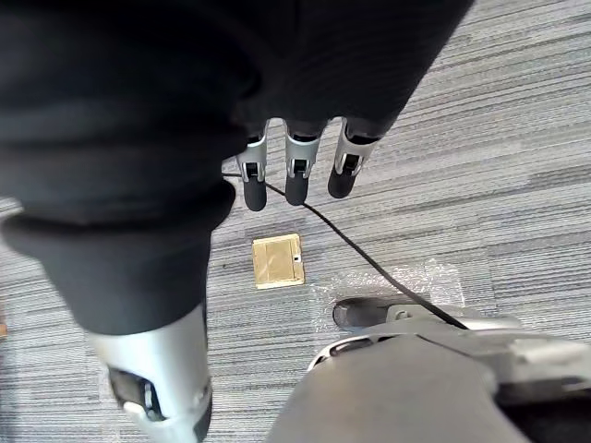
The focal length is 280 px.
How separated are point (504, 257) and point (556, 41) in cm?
44.1

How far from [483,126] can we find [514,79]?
11.2cm

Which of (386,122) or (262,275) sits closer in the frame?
(386,122)

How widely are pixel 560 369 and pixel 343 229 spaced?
1.530 ft

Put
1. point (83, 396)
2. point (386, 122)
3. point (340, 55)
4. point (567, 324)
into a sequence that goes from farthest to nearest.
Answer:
1. point (83, 396)
2. point (567, 324)
3. point (386, 122)
4. point (340, 55)

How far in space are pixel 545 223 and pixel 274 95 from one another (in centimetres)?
64.3

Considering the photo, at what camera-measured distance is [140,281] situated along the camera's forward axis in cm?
5.4

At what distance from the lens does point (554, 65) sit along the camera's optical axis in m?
0.524

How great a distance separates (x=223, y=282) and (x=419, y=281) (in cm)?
41.7

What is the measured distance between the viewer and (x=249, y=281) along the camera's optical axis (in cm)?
62.5

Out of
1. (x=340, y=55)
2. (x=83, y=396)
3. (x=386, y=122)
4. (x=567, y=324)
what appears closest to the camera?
(x=340, y=55)

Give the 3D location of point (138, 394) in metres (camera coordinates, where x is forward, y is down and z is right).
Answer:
(0.067, 0.038, -0.036)

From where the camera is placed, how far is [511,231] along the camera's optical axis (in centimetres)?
51.5

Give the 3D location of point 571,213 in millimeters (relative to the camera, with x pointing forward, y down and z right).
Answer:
(496, -38, 511)

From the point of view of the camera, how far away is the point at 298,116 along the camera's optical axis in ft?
0.264

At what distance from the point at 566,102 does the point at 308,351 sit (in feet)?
2.272

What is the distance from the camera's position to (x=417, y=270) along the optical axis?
54.4cm

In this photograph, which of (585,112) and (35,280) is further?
(35,280)

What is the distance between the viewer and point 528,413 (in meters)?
0.111

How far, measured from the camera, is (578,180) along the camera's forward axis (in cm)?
49.7

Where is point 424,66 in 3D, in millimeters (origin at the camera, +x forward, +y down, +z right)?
(71, -43, 35)

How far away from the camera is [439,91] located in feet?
1.872

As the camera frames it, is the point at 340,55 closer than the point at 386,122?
Yes
